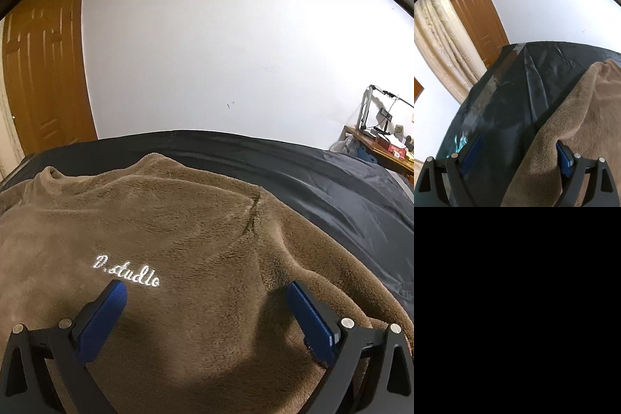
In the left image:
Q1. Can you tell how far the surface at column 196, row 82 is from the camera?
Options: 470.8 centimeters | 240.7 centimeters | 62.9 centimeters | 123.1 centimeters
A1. 123.1 centimeters

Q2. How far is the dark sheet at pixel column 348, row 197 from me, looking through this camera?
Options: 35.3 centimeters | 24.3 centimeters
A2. 24.3 centimeters

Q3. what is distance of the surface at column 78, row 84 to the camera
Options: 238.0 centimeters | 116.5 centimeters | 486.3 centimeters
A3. 116.5 centimeters

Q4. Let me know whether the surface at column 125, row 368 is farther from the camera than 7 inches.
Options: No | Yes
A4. No

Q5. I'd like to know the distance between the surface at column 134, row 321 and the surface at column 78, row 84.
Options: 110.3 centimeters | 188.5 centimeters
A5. 188.5 centimeters

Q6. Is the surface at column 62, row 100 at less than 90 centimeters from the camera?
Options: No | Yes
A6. No

